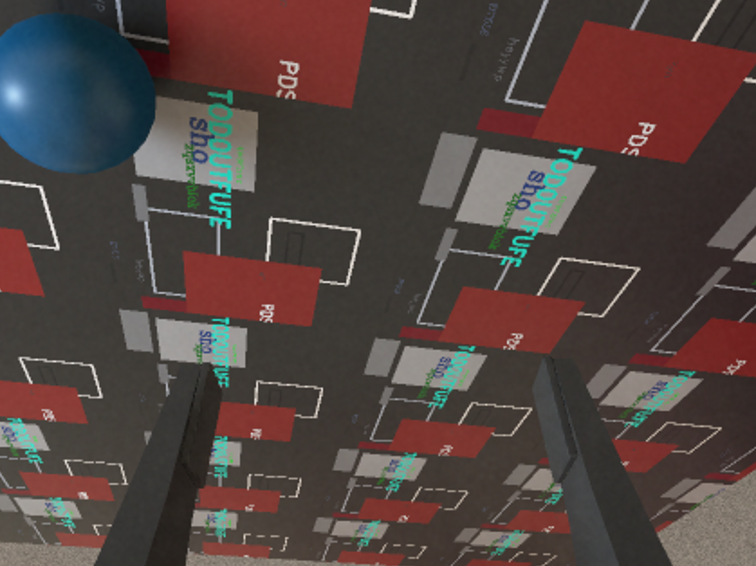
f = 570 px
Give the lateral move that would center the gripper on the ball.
left: 11.6 centimetres
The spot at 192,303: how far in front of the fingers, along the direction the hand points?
17.8 centimetres
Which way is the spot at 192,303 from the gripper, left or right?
left
